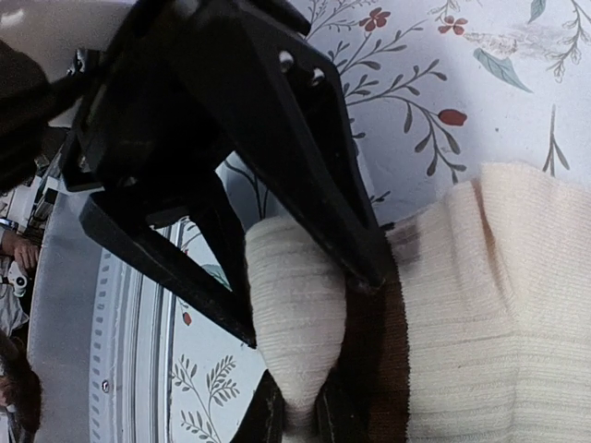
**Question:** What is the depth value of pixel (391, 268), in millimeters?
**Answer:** It's about 94 millimeters away.

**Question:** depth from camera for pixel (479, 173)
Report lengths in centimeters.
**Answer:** Somewhere near 9.2 centimeters.

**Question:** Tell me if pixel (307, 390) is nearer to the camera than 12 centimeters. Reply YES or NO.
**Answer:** YES

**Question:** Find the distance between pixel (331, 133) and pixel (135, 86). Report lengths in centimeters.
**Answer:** I'd say 6.3 centimeters.

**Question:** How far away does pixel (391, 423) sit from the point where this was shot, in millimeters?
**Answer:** About 82 millimeters from the camera.

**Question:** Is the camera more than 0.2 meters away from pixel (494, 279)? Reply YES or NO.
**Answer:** NO

